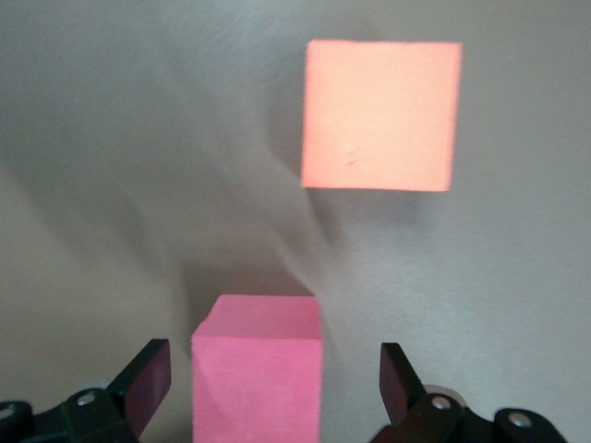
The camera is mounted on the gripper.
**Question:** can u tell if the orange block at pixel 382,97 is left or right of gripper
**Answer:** Right.

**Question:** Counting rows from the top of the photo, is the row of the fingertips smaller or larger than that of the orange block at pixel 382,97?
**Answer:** Larger.

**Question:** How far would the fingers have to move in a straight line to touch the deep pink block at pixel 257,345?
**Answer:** ~1.8 cm.

